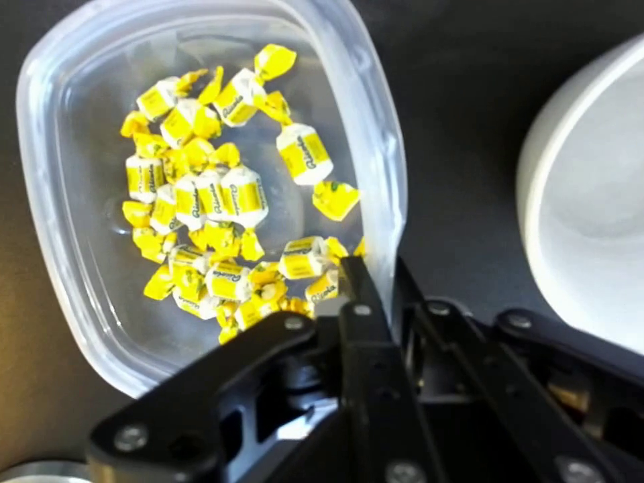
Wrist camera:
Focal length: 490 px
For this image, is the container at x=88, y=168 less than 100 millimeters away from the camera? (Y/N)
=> N
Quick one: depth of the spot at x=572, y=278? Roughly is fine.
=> Roughly 263 millimeters from the viewpoint.
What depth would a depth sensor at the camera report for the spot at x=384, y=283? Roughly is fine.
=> Looks like 159 millimeters.
